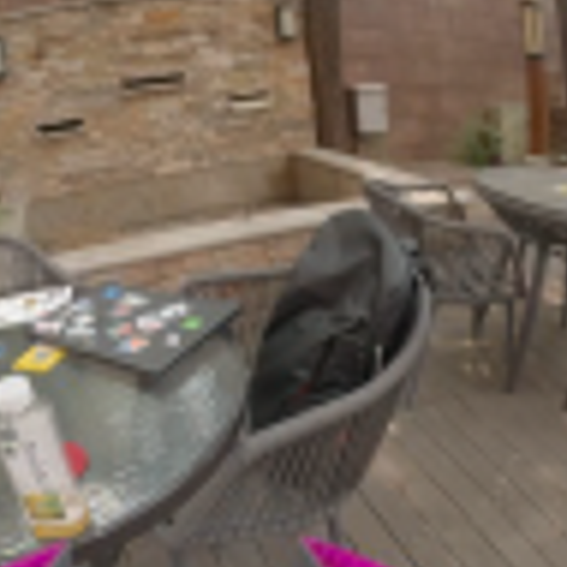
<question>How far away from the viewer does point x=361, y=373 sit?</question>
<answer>86 cm</answer>
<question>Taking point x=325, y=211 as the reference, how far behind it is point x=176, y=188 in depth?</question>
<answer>118 cm</answer>
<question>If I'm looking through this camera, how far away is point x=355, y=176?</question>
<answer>326 cm</answer>
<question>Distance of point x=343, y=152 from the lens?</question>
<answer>409 cm</answer>
